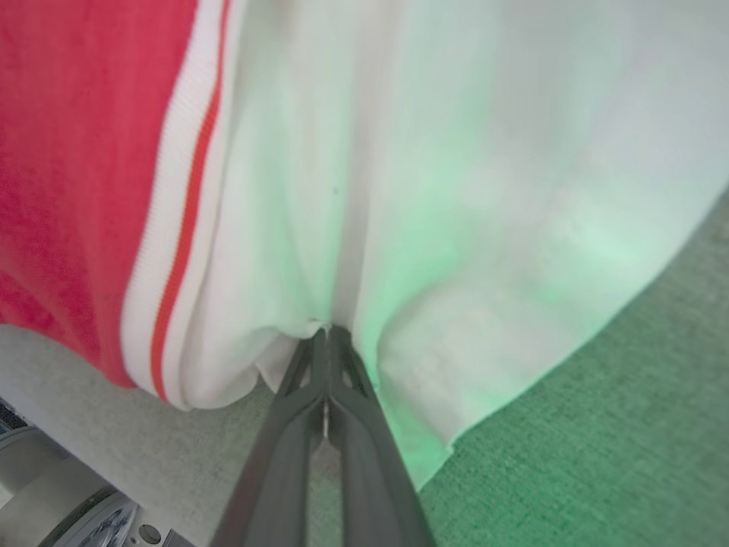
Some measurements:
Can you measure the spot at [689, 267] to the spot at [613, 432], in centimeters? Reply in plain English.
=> The vector from the spot at [689, 267] to the spot at [613, 432] has a length of 3.9 centimeters.
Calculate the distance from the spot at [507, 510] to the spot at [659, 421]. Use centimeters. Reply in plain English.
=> The distance from the spot at [507, 510] to the spot at [659, 421] is 4.1 centimeters.
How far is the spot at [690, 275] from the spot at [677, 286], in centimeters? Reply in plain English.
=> A straight line from the spot at [690, 275] to the spot at [677, 286] would be 0.3 centimeters long.
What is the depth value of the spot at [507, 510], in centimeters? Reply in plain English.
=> From where the picture was taken, the spot at [507, 510] is about 9.6 centimeters away.
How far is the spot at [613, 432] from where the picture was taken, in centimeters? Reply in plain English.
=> The spot at [613, 432] appears at a camera distance of 8.8 centimeters.
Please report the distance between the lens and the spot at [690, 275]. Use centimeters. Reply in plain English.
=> From the lens, the spot at [690, 275] is about 8.0 centimeters away.
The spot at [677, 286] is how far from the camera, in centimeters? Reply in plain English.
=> The picture puts the spot at [677, 286] at a depth of 8.1 centimeters.
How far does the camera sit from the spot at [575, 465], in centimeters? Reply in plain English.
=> The camera depth at the spot at [575, 465] is 9.1 centimeters.
